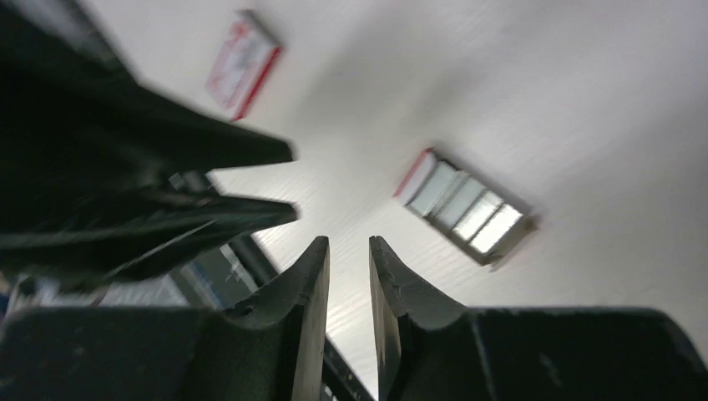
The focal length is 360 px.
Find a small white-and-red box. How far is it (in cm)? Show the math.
Position in the image: (251, 49)
Endpoints: (218, 103), (262, 25)
Apparent span = √((262 − 218)² + (103 − 25)²) = 90 px
Actual span ≈ 6.5 cm
Depth = focal length × actual span / apparent span = 360 × 6.5 / 90 = 26.0 cm
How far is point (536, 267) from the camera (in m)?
0.208
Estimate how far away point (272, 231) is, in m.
0.306
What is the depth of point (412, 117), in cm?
21.5
